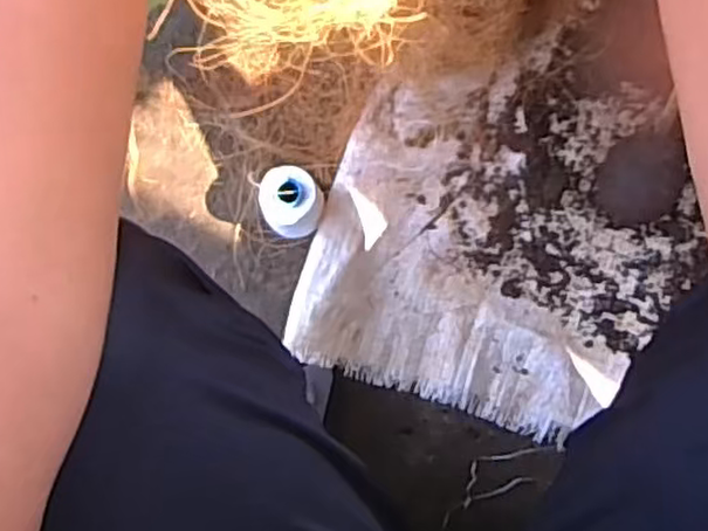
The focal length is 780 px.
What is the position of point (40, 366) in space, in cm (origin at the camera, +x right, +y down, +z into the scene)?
(-10.9, 3.5, 27.5)

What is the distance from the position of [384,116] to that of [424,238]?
0.124m

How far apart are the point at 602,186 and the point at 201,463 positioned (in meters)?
0.547

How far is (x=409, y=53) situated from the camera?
2.240 feet

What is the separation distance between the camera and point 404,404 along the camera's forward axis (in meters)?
0.749

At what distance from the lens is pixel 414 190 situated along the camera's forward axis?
760mm

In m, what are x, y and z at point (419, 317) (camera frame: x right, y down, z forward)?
(0.064, 0.051, 0.759)

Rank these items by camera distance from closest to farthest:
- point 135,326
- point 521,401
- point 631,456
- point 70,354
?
point 70,354, point 135,326, point 631,456, point 521,401

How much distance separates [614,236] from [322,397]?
0.327m

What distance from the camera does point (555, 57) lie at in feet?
2.508

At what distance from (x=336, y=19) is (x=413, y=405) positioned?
428 mm

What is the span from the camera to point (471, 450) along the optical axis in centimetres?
74.9

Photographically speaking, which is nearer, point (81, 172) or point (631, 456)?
point (81, 172)

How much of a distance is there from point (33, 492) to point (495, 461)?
0.536 m

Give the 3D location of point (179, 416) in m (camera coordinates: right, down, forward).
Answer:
(-0.075, 0.066, 0.341)

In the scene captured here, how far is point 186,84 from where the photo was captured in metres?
0.770

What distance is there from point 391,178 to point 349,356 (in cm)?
17.5

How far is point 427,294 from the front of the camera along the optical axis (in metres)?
0.760

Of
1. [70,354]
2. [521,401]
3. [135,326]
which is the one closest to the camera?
[70,354]

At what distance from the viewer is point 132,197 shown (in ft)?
2.515

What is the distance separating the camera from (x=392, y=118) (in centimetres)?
75.8

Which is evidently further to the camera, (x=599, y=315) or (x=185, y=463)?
(x=599, y=315)

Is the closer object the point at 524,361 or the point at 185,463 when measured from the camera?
the point at 185,463
